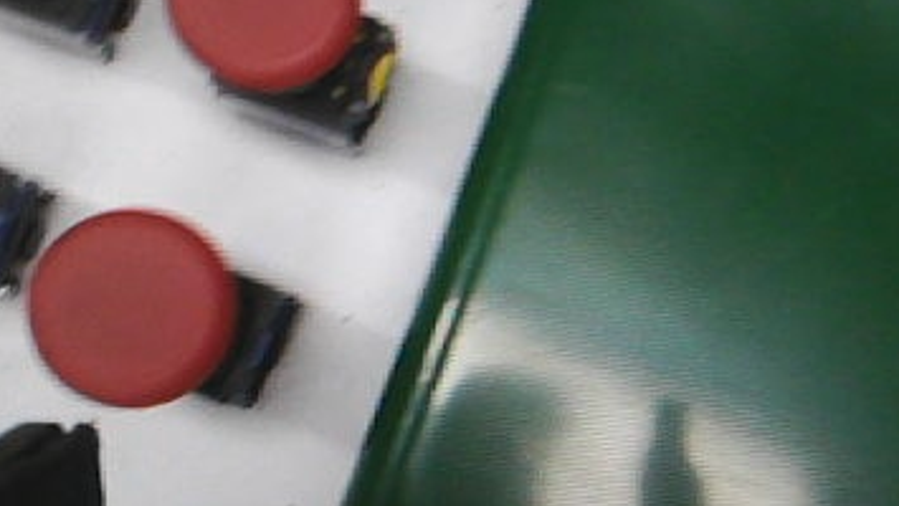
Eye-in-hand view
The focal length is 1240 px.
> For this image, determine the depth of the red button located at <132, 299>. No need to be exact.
23 centimetres.
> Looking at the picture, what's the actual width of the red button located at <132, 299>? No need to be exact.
4 centimetres.
